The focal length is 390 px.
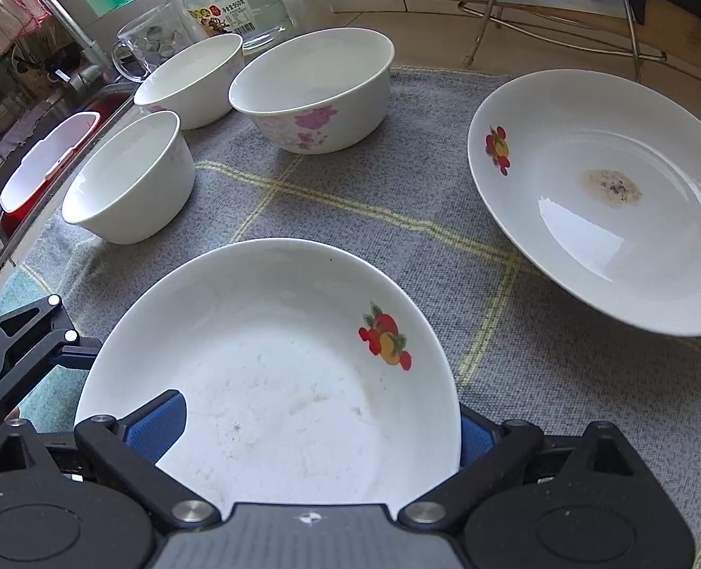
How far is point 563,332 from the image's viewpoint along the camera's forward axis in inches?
6.19

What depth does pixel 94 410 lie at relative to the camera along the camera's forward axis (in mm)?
164

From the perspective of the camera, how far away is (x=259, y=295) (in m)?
0.19

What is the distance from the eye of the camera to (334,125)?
21.5cm

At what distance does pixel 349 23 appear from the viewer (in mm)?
377

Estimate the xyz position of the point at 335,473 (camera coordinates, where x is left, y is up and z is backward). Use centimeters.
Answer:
(0.5, -7.6, -14.6)

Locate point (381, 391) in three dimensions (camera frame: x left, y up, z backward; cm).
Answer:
(-1.3, -4.3, -15.6)

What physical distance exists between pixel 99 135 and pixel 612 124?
0.53 meters

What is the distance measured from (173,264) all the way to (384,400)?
0.17 meters

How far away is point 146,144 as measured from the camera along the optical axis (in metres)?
0.26

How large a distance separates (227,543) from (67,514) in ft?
0.09

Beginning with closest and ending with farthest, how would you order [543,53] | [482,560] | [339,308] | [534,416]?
1. [482,560]
2. [534,416]
3. [339,308]
4. [543,53]

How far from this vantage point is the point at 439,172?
0.721 ft

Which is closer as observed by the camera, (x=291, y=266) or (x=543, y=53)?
(x=291, y=266)

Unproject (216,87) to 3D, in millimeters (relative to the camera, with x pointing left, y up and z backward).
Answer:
(104, 162, -278)

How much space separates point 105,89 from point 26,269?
0.42m

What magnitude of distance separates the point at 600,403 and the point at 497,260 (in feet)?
0.27

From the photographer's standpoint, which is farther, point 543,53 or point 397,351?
point 543,53

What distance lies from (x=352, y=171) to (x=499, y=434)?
18.7 cm

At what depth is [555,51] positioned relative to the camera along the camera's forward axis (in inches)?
10.40

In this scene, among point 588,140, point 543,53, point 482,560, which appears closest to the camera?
point 482,560

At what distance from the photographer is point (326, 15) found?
36.8cm

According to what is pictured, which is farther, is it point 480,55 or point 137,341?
point 480,55
